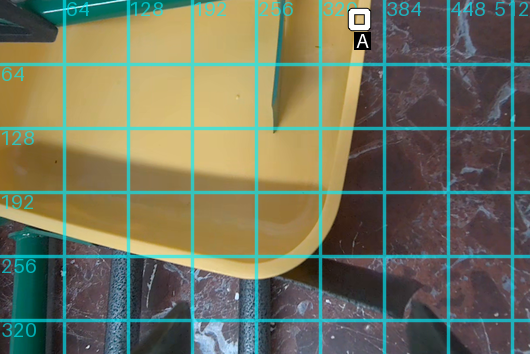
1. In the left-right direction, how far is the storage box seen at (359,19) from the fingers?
The side offset from the fingertips to the storage box seen at (359,19) works out to 1.5 inches right.
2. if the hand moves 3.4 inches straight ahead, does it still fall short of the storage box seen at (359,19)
Yep.
